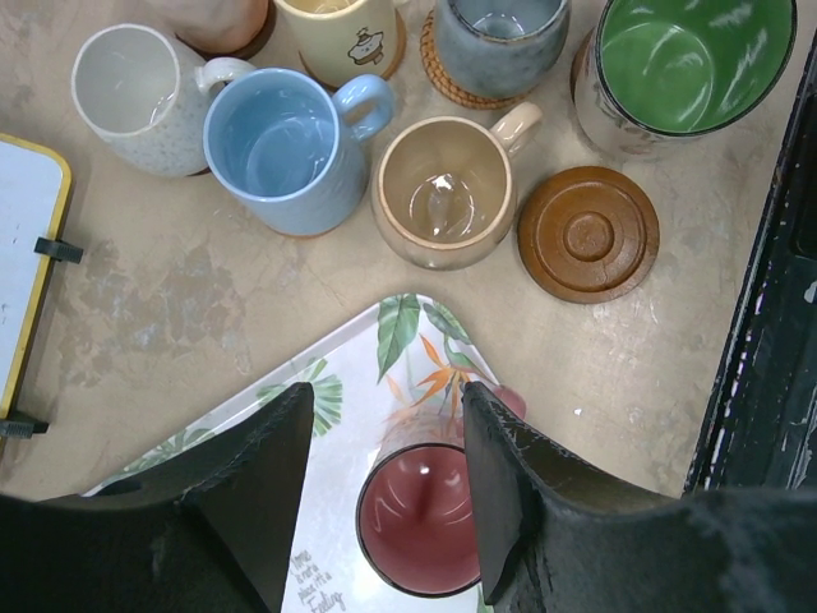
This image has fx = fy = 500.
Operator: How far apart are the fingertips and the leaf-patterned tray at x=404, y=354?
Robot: Approximately 254 mm.
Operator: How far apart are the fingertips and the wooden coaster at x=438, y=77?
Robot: Approximately 338 mm.
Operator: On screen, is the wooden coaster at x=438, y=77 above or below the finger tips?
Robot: Above.
